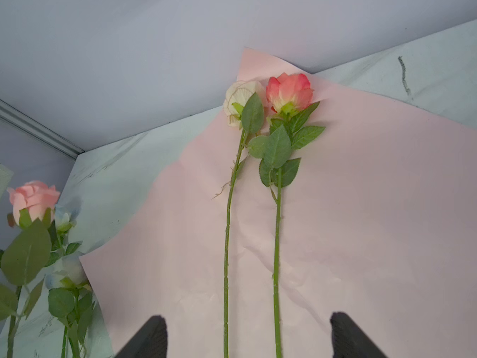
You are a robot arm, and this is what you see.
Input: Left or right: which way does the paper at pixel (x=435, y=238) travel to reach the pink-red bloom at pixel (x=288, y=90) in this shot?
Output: left
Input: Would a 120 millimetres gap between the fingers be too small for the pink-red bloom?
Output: no
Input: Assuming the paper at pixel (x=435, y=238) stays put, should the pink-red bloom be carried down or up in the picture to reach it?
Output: down
